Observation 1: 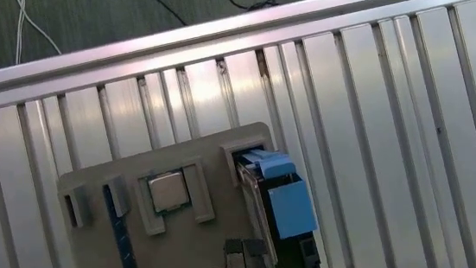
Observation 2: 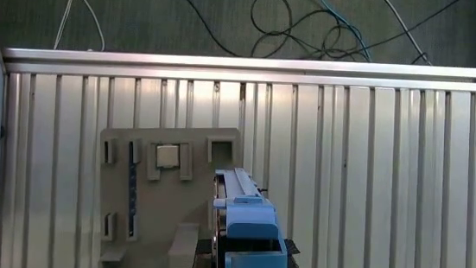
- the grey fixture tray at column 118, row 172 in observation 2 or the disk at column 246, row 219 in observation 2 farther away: the grey fixture tray
